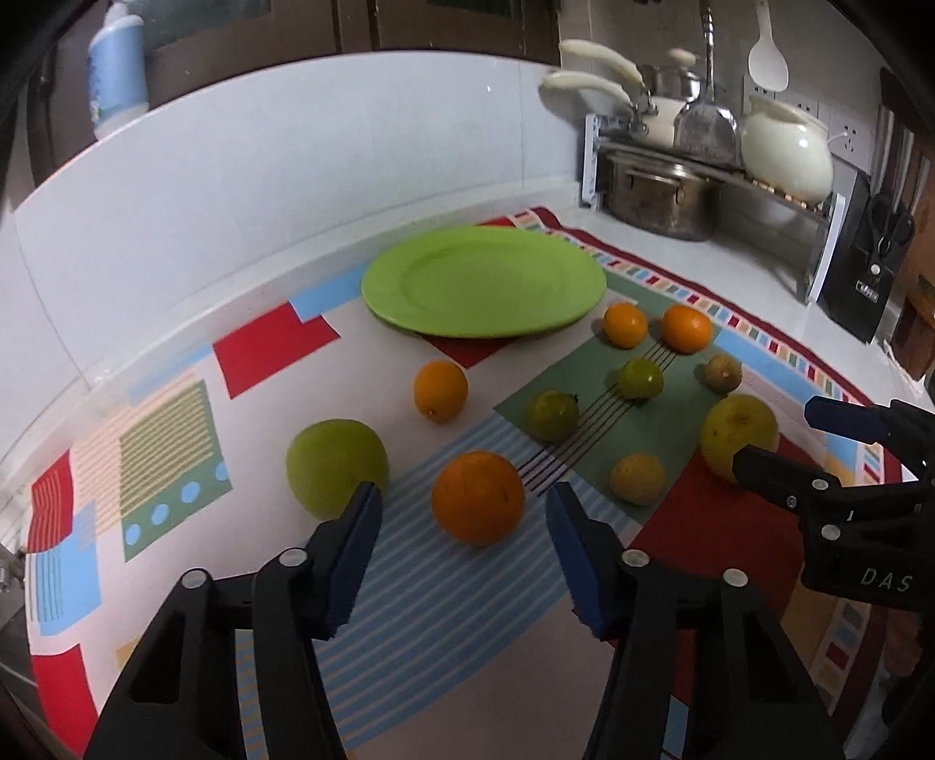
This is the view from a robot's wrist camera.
the large green fruit at column 336, row 455 or the green plate at column 459, row 280 farther away:
The green plate.
estimated depth of the large orange at column 478, row 497:
5.4 in.
the green plate at column 459, row 280–the large green apple at column 738, row 420 distance:
10.2 in.
the large orange at column 478, row 497 width estimate:
1.5 in.
the large green apple at column 738, row 420 distance from lens:
5.6 in.
